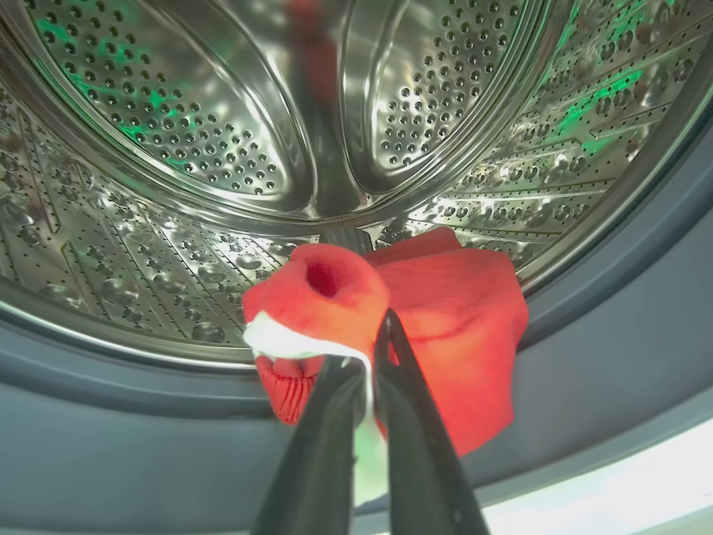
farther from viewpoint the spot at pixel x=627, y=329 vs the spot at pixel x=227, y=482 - the spot at pixel x=227, y=482
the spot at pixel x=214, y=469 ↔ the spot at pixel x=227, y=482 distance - 0.8cm
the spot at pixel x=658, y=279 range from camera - 10.3cm
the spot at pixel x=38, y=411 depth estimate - 14.8cm
